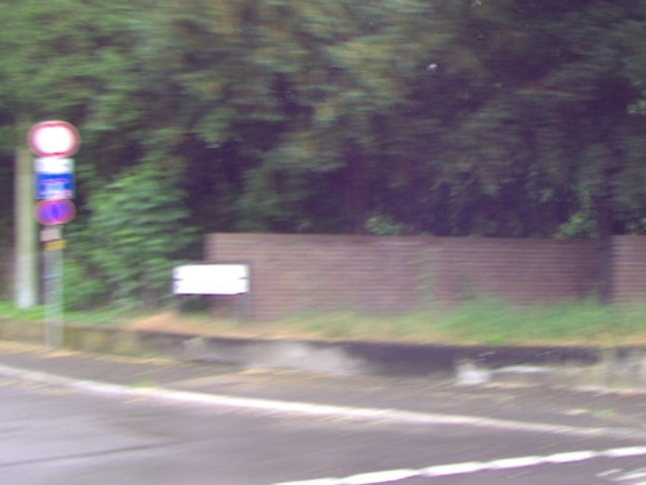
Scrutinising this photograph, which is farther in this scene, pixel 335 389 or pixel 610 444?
pixel 335 389

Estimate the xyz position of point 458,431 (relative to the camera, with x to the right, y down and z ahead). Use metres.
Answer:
(1.45, 1.93, 10.22)

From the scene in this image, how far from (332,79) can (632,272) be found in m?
5.79

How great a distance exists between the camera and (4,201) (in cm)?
2462

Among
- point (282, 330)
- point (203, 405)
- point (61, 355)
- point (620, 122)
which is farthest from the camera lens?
point (620, 122)

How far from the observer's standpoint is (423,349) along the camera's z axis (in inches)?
526

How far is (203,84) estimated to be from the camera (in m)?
14.6

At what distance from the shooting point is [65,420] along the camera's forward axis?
10601 millimetres

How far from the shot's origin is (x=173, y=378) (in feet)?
44.3

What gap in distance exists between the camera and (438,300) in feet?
55.6

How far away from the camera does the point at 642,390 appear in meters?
12.5

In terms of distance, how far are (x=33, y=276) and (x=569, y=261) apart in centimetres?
1067

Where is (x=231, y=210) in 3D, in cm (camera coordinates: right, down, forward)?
(-175, -60, 1957)

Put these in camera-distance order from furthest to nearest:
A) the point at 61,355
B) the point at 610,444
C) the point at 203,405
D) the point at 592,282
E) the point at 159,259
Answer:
1. the point at 159,259
2. the point at 592,282
3. the point at 61,355
4. the point at 203,405
5. the point at 610,444

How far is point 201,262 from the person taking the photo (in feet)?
52.1

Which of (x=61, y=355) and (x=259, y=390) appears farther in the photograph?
(x=61, y=355)

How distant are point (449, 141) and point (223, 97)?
11.8 ft

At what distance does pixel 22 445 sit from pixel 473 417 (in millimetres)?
4550

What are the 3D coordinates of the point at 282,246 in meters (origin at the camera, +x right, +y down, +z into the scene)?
(-0.64, 0.07, 16.57)

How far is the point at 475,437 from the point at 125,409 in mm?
4184

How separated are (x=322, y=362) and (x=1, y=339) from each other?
806 cm

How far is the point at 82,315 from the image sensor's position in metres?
18.1

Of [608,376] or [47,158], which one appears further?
[47,158]
